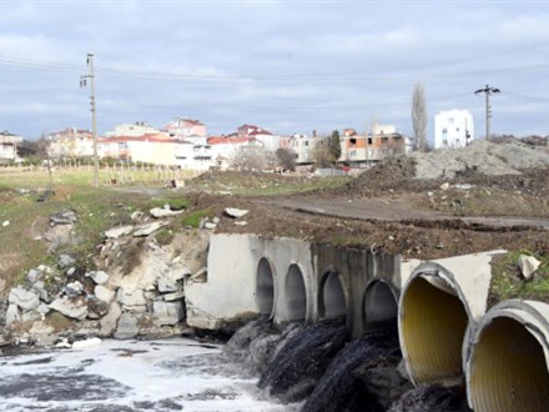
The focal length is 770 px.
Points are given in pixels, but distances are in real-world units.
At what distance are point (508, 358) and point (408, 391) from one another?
1937 millimetres

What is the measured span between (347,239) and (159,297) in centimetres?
883

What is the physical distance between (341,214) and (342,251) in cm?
928

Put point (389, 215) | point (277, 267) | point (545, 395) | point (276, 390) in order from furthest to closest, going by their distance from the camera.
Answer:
point (389, 215) > point (277, 267) > point (276, 390) > point (545, 395)

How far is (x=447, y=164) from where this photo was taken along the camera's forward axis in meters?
37.8

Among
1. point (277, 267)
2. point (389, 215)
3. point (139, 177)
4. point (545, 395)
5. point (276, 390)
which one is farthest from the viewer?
point (139, 177)

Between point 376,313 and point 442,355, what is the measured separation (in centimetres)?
241

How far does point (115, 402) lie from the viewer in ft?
51.4

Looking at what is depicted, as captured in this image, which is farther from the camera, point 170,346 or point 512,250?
point 170,346

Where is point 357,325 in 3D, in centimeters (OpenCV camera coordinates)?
(164, 236, 1524)

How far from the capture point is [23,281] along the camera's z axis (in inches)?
944

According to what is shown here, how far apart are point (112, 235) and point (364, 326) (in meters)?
12.7

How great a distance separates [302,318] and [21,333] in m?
8.40

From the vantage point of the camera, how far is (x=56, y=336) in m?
21.7

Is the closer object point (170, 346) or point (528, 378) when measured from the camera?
point (528, 378)

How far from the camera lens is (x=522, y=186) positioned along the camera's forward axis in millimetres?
30284

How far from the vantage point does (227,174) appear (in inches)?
1780

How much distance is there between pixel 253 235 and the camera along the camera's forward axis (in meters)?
21.9

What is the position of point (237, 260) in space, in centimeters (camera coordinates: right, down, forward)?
(-107, 158, 2223)

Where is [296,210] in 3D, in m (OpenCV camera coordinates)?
(0.75, 0.15, 26.58)

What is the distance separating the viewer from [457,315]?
13520 mm

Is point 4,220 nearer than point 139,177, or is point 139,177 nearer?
point 4,220

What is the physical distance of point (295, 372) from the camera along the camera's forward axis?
50.8ft
